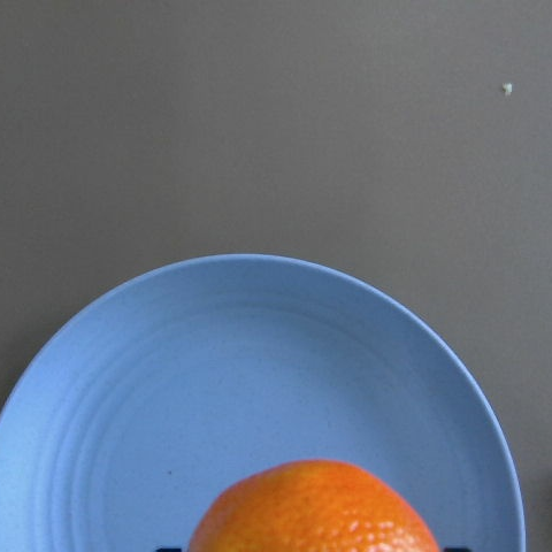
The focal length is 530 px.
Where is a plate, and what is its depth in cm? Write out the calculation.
Position in the image: (239, 378)
Endpoints: (7, 403), (488, 403)
Apparent size = 488 - 7 = 481 px
Real size ≈ 20.1 cm
Distance from the camera = focal length × real size / apparent size = 530 × 20.1 / 481 = 22.1 cm
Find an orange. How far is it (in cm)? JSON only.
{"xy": [316, 508], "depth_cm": 13.2}
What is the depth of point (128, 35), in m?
0.280
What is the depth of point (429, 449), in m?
0.231
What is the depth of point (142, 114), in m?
0.274
